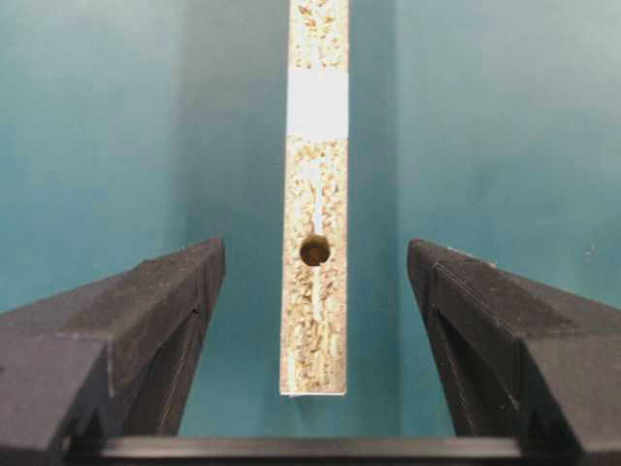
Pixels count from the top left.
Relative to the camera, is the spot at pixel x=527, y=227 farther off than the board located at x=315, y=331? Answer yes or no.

yes

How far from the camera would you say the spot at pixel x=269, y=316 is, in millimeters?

Approximately 202 millimeters.

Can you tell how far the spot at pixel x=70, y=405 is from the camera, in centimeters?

Somewhere near 7.1 centimeters.

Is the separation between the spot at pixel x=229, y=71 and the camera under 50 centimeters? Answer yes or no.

yes

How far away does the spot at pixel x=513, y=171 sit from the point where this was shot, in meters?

The camera is 0.211 meters from the spot at pixel x=513, y=171.

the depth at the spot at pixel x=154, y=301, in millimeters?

103 millimeters.

